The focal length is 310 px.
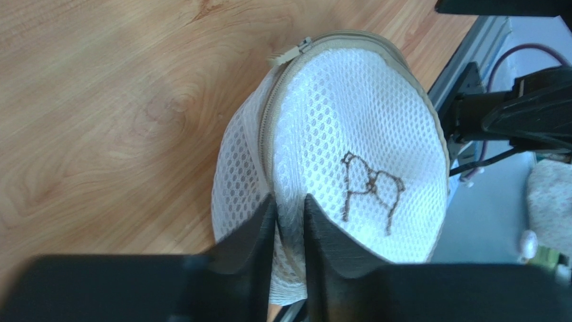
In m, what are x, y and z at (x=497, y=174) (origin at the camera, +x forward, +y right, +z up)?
(0.558, 0.390, -0.026)

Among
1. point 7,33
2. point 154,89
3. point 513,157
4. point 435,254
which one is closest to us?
point 7,33

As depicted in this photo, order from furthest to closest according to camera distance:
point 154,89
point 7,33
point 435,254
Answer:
point 435,254 > point 154,89 > point 7,33

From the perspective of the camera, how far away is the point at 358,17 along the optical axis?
0.287m

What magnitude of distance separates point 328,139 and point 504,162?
58.9 cm

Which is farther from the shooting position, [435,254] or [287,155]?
[435,254]

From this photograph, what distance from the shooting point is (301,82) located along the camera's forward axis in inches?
5.77

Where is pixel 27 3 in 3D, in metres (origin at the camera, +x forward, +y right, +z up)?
(0.138, -0.114, 0.070)

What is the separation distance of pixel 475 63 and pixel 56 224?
0.527 m

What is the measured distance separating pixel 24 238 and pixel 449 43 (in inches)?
18.86

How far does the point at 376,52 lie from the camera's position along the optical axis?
0.179m

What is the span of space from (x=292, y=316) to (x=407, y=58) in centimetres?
29.2

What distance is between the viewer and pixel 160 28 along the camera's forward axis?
174 mm

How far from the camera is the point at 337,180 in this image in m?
0.156

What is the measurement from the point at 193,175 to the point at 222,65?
0.073m

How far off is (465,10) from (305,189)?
0.140 metres

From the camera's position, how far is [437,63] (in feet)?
1.292

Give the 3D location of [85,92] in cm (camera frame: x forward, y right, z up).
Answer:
(15.3, -9.9, 3.4)

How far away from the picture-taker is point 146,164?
172 millimetres

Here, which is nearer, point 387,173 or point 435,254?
point 387,173

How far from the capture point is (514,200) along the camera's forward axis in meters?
0.636

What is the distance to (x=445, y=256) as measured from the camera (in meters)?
0.422

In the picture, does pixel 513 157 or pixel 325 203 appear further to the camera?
pixel 513 157
